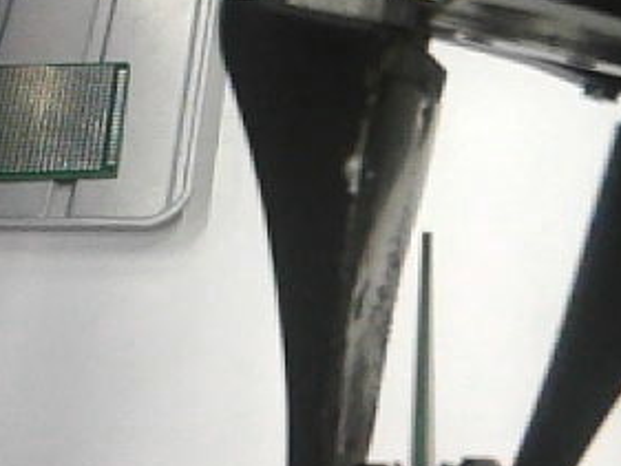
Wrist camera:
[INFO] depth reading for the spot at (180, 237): 41.4 centimeters
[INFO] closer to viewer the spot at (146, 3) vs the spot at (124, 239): the spot at (124, 239)
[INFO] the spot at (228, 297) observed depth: 39.7 centimeters
